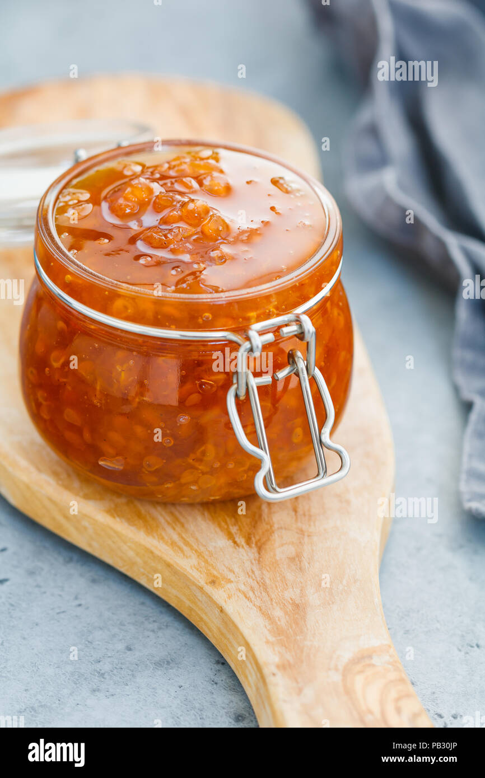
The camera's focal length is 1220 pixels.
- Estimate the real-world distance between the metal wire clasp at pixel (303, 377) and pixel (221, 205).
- 6.3cm
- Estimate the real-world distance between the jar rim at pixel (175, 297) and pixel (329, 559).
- 10.1cm
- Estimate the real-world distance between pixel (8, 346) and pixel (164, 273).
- 12.1cm
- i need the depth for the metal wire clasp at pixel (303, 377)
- 36.6cm
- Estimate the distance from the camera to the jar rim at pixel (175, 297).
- 35.9cm
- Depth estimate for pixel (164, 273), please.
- 36.5cm
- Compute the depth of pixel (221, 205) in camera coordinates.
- 38.5cm
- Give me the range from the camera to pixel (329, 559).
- 39.4cm
